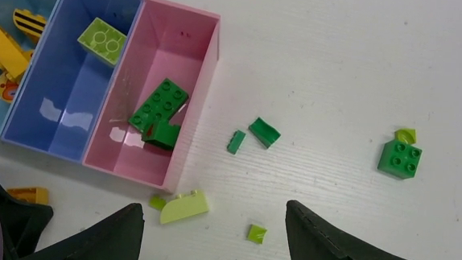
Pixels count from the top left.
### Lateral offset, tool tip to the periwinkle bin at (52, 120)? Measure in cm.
left: 17.5 centimetres

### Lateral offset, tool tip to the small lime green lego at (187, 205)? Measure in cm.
left: 3.1 centimetres

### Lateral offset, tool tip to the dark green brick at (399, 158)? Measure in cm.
right: 18.6 centimetres

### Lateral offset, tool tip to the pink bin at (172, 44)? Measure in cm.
left: 5.2 centimetres

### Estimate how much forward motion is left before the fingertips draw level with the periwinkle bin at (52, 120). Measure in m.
0.170 metres

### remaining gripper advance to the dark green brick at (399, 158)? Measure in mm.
134 millimetres

